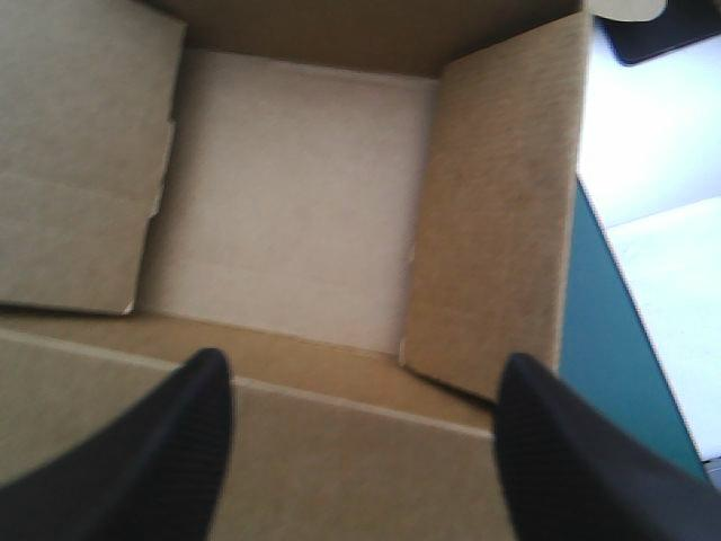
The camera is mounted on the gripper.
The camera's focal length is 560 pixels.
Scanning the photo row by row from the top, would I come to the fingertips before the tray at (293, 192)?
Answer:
no
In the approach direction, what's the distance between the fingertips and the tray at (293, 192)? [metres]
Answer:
approximately 0.237 metres
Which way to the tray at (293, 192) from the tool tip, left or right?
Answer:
left
